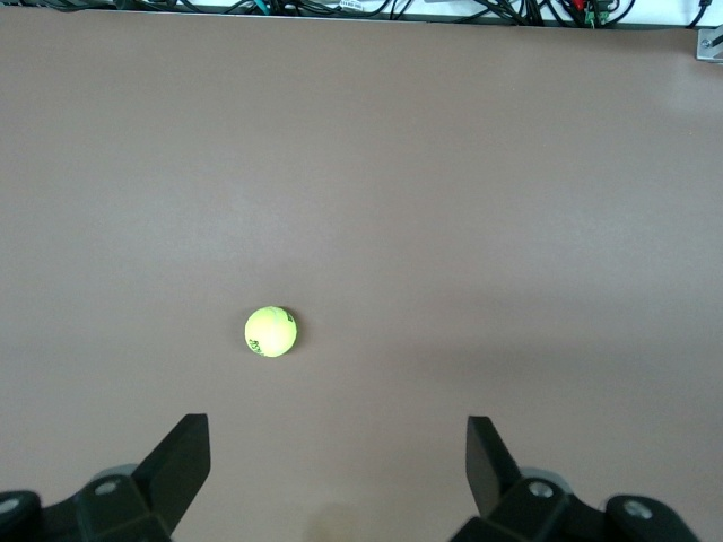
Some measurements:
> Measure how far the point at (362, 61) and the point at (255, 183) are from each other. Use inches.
Looks like 9.0 in.
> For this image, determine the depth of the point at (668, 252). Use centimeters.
62.8 cm or so.
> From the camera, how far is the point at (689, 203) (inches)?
Somewhere near 24.6 in.
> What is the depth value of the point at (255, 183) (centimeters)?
Somewhere near 62.1 cm.
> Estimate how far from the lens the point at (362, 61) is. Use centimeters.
Roughly 61.4 cm.
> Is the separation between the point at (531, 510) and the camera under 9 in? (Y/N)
Y
